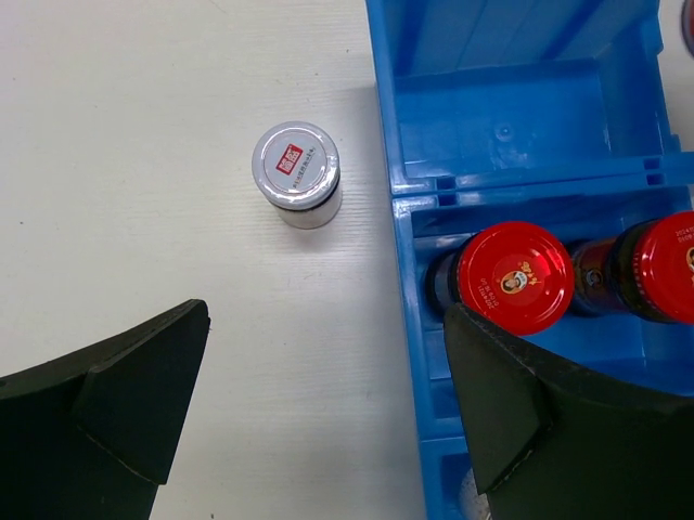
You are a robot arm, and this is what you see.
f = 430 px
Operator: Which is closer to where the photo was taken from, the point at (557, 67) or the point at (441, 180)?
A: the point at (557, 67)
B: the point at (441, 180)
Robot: B
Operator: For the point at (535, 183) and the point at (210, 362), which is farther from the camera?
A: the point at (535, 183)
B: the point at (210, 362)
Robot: B
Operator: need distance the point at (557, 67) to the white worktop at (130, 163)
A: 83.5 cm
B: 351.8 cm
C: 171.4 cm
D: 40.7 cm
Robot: D
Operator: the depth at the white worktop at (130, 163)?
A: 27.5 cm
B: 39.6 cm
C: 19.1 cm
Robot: B
